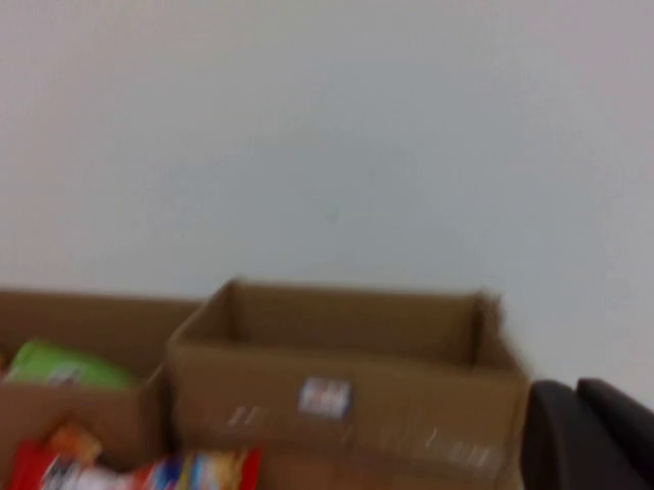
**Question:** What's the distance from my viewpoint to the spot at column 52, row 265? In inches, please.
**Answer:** 27.3 in.

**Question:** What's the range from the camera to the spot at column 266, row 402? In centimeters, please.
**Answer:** 48.7 cm.

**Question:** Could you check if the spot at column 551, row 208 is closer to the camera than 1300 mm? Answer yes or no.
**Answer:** Yes.

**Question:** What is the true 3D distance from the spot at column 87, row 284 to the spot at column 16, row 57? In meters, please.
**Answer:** 0.247 m.

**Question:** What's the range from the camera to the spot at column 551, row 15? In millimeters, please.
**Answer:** 546 mm.

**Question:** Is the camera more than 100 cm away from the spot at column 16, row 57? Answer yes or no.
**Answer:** No.

